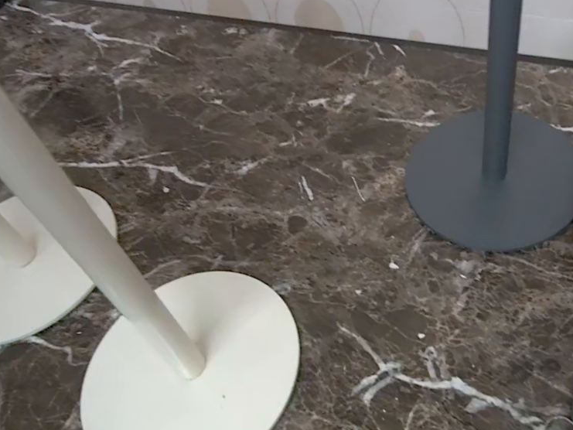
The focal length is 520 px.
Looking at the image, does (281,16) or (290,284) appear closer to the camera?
(290,284)

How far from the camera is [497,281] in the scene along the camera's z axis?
1.081ft

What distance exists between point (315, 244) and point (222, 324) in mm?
86

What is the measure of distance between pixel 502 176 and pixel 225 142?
241 millimetres

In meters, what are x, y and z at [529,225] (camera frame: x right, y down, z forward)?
(0.174, 0.006, 0.346)

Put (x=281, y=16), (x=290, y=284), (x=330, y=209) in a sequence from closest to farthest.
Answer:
(x=290, y=284) → (x=330, y=209) → (x=281, y=16)

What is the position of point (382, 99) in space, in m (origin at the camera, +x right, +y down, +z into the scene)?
(0.091, -0.096, 0.476)

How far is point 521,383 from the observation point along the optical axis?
282 mm

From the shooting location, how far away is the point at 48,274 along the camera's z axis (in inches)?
17.00

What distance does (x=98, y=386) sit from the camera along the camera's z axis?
356 millimetres

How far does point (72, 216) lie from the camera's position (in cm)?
24.3

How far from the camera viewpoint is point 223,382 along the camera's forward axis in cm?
33.3

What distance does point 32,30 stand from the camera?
2.238ft

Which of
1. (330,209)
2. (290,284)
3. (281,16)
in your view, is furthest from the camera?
(281,16)

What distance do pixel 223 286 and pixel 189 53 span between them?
0.29m

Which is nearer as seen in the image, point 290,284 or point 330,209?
point 290,284

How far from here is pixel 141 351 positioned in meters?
0.36

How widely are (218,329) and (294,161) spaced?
0.15 meters

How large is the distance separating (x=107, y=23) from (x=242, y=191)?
320 millimetres

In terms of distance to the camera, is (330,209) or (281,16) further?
(281,16)

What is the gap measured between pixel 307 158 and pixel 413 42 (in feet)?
0.56

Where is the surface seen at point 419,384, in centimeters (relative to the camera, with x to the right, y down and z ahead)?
(8.2, 9.7, 30.0)

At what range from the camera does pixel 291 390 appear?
31.7cm
